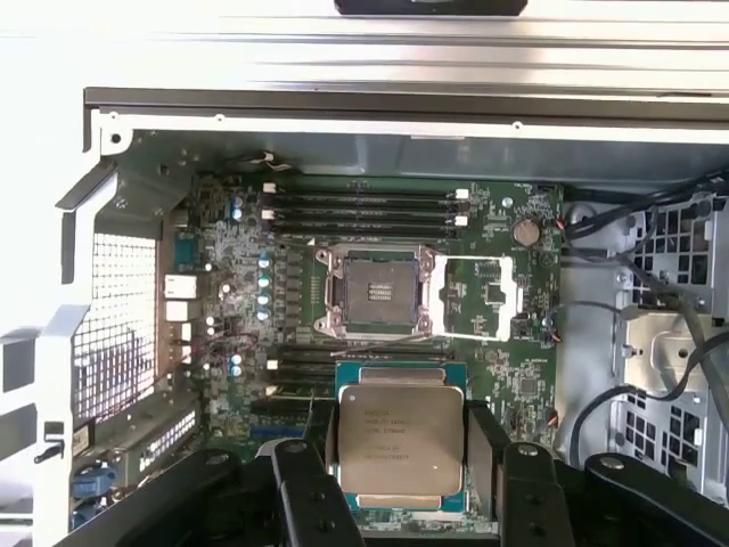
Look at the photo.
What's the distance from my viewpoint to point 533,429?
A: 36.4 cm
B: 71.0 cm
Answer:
A
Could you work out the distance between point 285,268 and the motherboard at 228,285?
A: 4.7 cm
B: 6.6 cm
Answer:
A
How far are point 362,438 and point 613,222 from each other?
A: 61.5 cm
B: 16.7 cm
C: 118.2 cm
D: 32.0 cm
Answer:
D
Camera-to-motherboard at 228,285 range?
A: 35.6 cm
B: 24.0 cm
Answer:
A
